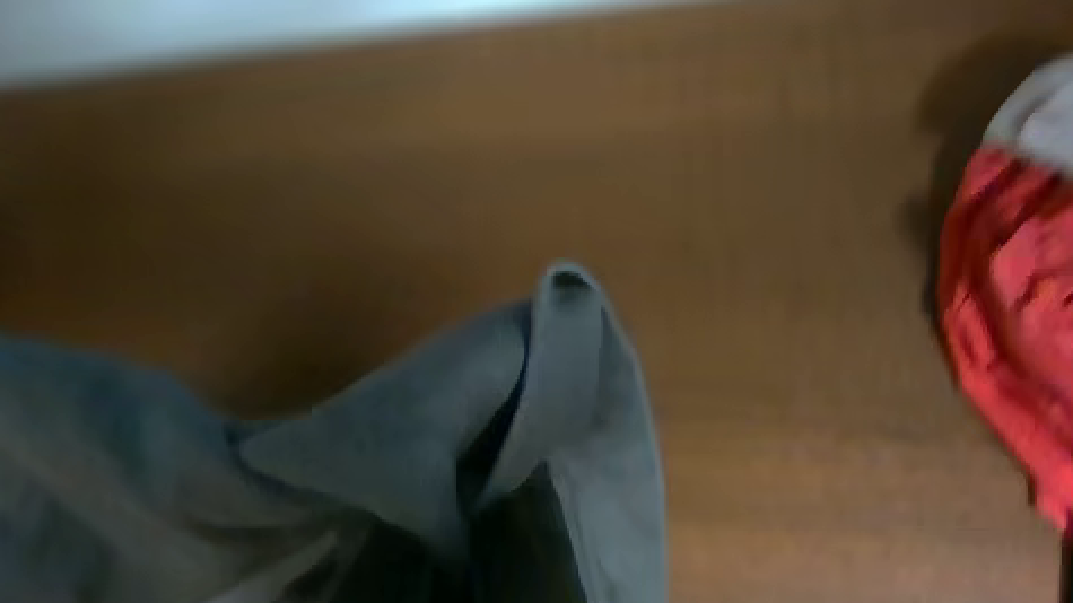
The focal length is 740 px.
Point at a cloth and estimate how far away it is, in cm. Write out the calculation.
Position in the image: (1060, 247)
Endpoints: (1058, 64), (1058, 525)
Size in the image = 525 - 64 = 461 px
Actual size ≈ 30.0 cm
Depth = focal length * actual size / size in the image = 740 * 30.0 / 461 = 48.2 cm
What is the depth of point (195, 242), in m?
0.735
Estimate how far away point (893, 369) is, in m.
0.516
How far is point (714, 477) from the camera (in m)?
0.518
